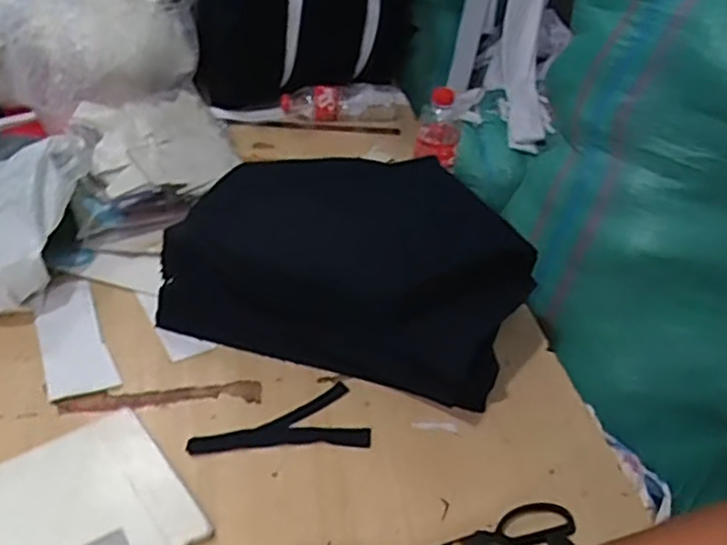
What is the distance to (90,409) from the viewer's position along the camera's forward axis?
0.733m

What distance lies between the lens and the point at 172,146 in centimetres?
101.1

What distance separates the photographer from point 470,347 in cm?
76.8

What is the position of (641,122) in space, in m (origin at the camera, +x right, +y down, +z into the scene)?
(0.346, -0.186, 0.842)

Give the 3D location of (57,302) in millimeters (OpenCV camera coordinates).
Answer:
(-387, 38, 844)

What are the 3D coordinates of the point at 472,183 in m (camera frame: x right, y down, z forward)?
(0.203, -0.166, 1.257)

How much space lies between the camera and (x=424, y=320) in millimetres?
765

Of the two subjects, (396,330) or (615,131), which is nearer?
(396,330)

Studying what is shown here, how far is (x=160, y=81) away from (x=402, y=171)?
542 mm

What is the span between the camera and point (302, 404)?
75.8cm

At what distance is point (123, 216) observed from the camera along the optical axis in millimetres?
935

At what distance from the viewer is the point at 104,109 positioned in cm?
107.7

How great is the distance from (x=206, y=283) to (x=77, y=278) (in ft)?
0.672

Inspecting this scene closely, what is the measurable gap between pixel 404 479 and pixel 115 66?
2.747 ft

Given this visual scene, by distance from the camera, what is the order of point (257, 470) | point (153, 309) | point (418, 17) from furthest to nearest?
point (418, 17) > point (153, 309) > point (257, 470)

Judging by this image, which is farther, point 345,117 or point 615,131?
point 345,117

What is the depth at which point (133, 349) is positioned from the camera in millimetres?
802

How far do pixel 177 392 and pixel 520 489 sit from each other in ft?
1.284

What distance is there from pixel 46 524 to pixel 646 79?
2.713ft

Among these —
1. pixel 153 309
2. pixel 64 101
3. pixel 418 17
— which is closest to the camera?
pixel 153 309

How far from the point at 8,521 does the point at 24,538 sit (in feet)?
0.078

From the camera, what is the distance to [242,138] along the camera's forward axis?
48.21 inches

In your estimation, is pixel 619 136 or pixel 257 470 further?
pixel 619 136
